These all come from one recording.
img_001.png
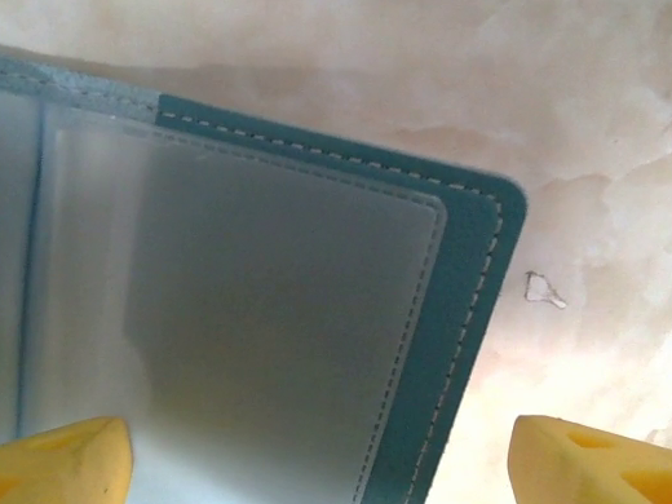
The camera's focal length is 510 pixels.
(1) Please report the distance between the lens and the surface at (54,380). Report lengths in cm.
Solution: 9.0 centimeters
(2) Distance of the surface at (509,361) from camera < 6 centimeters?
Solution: no
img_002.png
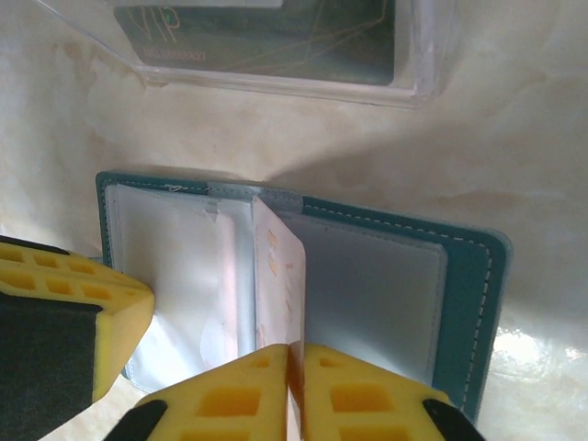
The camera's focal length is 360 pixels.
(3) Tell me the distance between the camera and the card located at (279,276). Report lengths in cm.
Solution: 10.2 centimeters
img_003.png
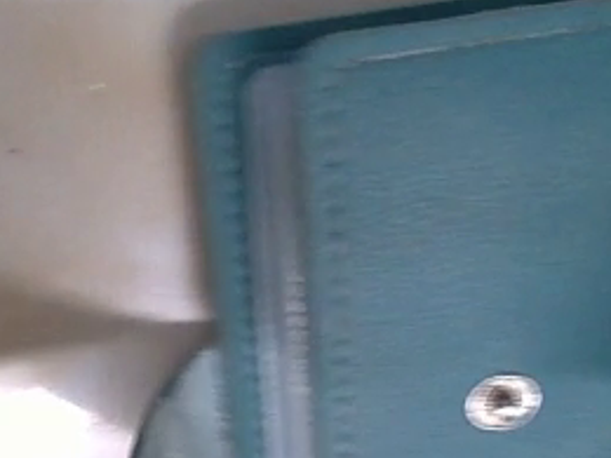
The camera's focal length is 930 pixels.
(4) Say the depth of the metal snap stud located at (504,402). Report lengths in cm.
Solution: 13.1 centimeters
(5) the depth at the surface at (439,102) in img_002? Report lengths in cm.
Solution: 9.7 centimeters
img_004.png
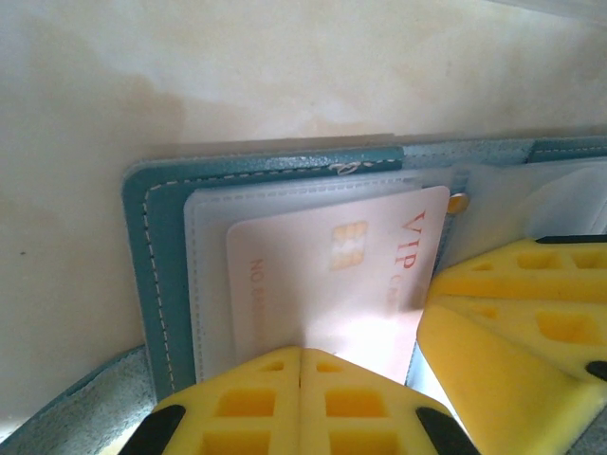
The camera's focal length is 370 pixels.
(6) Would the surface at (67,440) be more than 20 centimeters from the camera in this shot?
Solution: no
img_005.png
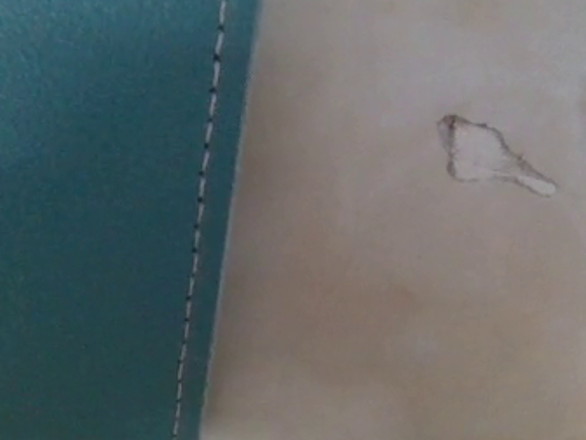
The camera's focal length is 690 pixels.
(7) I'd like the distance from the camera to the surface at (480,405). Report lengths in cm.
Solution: 9.3 centimeters
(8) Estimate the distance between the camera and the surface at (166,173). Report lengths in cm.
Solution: 7.8 centimeters
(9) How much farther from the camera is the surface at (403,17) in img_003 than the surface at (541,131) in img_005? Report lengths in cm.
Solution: 4.9 centimeters
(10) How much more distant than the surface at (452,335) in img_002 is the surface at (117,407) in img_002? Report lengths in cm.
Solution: 8.8 centimeters
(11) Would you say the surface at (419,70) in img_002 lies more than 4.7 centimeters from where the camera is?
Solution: yes
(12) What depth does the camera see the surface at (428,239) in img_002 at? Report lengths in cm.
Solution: 10.6 centimeters
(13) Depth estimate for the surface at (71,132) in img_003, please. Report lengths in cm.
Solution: 11.4 centimeters
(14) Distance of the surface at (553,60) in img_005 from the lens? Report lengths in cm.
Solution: 7.9 centimeters
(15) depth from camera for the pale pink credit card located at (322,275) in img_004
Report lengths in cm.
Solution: 8.2 centimeters
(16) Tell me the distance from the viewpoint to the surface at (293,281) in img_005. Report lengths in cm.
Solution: 8.5 centimeters
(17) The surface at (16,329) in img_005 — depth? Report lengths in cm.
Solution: 8.2 centimeters
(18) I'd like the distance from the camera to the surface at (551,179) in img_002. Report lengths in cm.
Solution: 9.1 centimeters
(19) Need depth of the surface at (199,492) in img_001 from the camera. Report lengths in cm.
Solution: 9.5 centimeters
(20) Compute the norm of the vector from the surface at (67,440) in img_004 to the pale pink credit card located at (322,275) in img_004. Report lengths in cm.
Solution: 6.2 centimeters
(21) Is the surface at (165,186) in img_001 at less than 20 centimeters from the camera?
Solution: yes
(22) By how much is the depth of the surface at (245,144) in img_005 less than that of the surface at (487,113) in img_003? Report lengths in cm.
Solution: 3.7 centimeters
